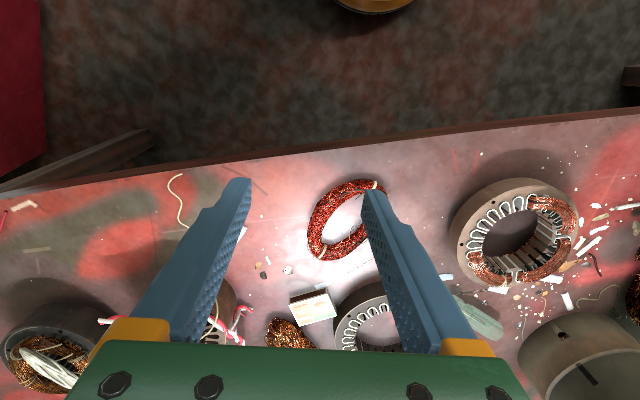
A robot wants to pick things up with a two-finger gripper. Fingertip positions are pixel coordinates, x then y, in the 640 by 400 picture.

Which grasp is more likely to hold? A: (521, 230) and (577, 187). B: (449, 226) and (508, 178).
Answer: A

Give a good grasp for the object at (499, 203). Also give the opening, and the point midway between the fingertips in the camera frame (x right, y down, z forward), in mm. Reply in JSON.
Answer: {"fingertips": [[522, 215], [563, 180]], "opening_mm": 51, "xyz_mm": [235, -1, 318]}

